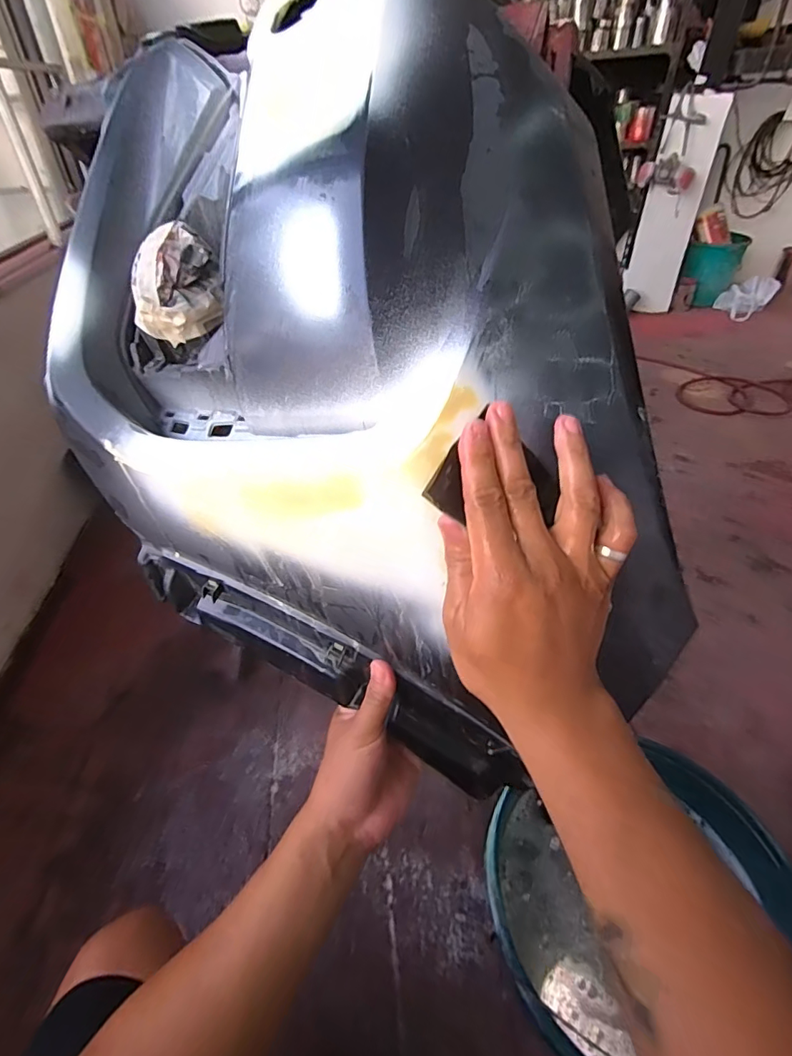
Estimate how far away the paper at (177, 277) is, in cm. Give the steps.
Opposite edges: (177, 220), (177, 348)
True size ≈ 10.2 cm
Apparent size = 348 - 220 = 128 px
Focal length ≈ 500 px
Depth = focal length * true size / apparent size = 500 * 10.2 / 128 = 39.8 cm
